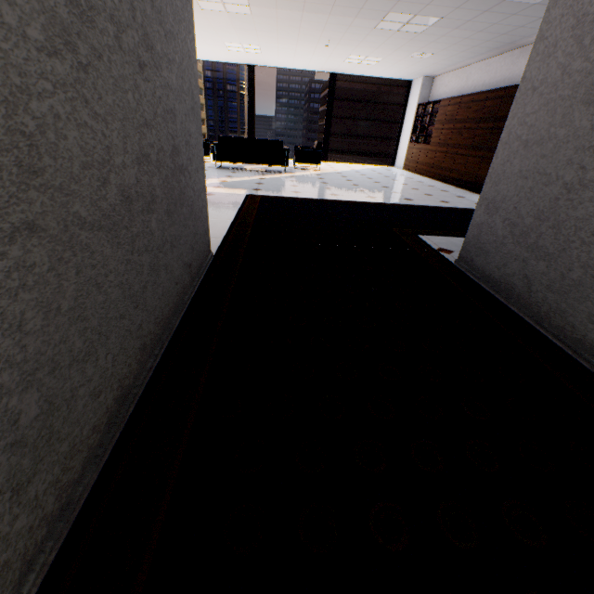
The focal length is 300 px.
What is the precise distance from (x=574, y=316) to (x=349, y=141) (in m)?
69.6

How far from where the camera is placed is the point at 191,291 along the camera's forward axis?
197 cm

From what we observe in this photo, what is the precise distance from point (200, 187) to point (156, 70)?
86 centimetres

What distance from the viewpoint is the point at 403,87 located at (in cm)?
5828

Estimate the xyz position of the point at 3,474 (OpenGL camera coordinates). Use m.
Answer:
(-0.63, -0.38, -0.63)

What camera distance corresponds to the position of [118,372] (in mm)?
1092

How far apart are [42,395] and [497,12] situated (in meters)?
7.69

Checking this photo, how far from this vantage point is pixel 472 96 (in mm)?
7562

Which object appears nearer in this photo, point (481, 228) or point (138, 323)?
point (138, 323)

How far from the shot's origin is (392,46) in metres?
7.29

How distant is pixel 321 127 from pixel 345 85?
17.4 metres

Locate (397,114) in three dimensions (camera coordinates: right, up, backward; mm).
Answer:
(20503, 37132, -60469)

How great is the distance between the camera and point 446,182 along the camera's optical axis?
8.58m

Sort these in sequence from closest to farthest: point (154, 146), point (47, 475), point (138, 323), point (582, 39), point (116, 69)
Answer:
1. point (47, 475)
2. point (116, 69)
3. point (138, 323)
4. point (154, 146)
5. point (582, 39)

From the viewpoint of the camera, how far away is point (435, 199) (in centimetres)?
622

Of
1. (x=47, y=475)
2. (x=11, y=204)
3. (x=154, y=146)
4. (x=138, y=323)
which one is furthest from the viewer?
(x=154, y=146)

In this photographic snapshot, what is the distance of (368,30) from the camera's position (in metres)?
6.28

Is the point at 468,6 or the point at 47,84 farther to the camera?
the point at 468,6

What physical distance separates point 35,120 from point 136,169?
0.50 meters

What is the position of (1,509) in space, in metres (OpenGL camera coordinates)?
(-0.63, -0.45, -0.63)

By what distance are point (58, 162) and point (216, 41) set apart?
9.94 meters

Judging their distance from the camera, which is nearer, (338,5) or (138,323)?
(138,323)

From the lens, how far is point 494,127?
6.76 meters
